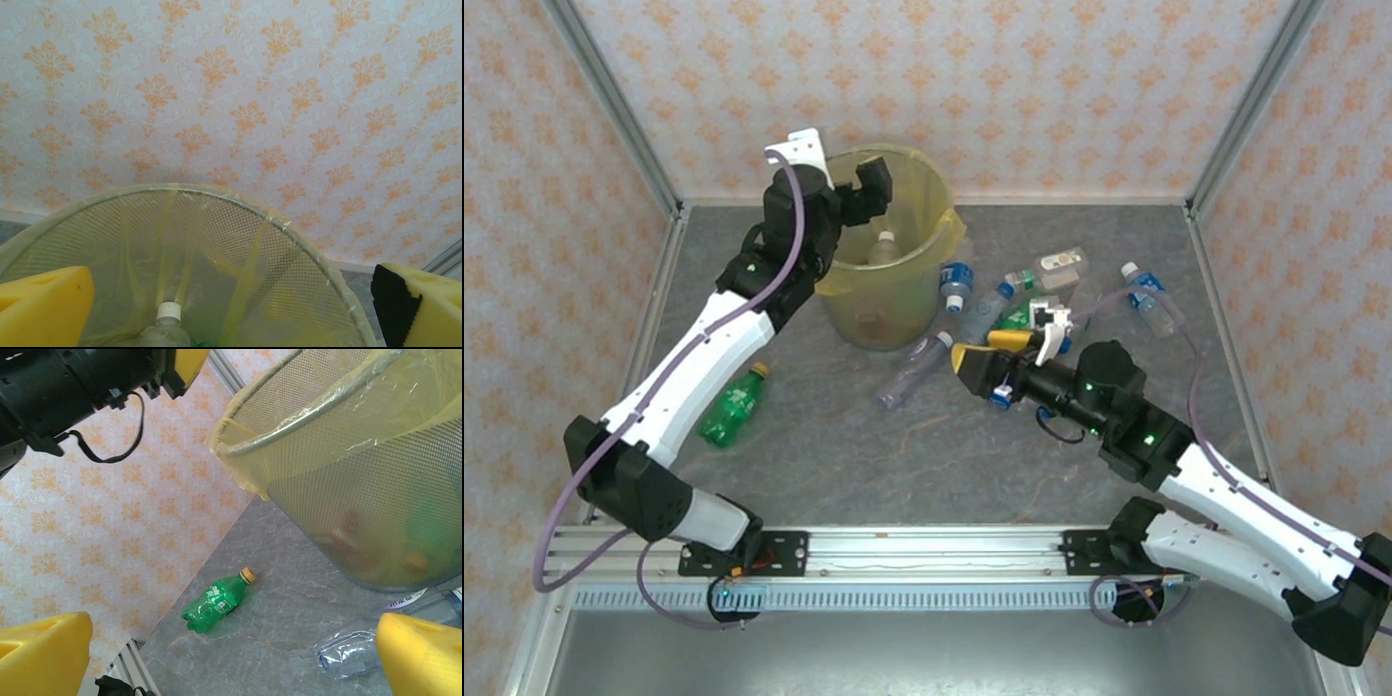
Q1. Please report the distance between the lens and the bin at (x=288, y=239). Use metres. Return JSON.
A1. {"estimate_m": 0.277}

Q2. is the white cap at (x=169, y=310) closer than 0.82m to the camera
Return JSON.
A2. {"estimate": true}

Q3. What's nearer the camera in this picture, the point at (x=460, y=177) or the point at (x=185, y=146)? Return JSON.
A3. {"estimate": "point at (x=185, y=146)"}

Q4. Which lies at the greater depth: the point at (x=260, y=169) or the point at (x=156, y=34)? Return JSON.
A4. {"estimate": "point at (x=260, y=169)"}

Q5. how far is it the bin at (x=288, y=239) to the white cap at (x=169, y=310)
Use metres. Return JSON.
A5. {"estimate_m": 0.200}

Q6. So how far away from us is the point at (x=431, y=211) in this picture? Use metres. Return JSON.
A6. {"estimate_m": 0.630}

